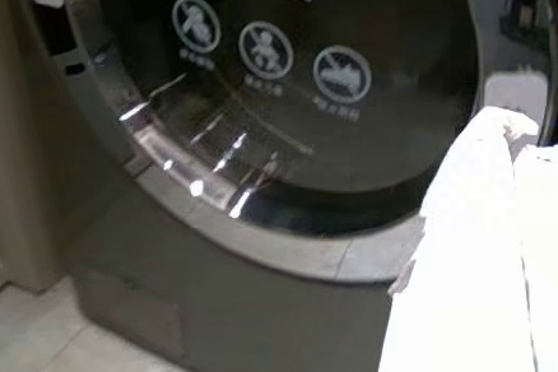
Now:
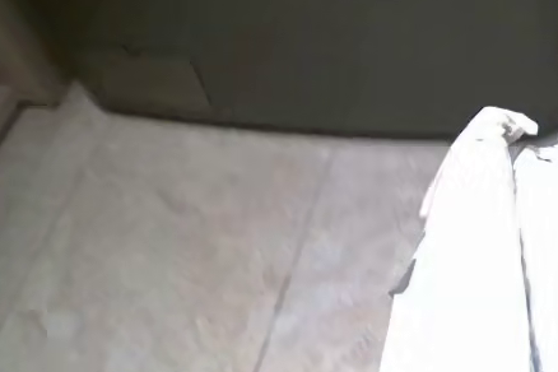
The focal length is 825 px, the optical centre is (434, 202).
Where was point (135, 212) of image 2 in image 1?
out of view
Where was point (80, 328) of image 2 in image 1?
out of view
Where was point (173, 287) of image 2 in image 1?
out of view
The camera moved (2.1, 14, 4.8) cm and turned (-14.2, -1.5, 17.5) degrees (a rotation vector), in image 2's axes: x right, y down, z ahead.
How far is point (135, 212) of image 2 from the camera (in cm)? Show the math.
Same point in image 1: out of view, so can't triangulate
Depth by eye ≈ 107.0 cm
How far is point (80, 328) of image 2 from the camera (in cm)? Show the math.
Same point in image 1: out of view, so can't triangulate
Depth by eye ≈ 98.7 cm
